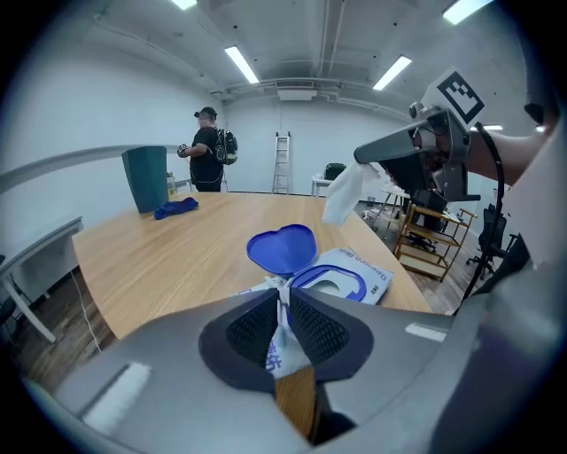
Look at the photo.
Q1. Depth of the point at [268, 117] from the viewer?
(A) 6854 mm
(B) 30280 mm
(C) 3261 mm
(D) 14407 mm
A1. (C)

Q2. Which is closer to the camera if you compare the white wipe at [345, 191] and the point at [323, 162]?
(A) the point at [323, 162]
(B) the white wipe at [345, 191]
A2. (B)

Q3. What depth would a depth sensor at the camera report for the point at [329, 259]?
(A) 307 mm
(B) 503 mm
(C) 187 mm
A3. (C)

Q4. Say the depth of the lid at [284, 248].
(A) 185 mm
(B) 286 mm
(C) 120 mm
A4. (A)

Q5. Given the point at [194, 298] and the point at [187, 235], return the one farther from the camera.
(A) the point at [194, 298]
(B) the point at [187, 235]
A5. (B)

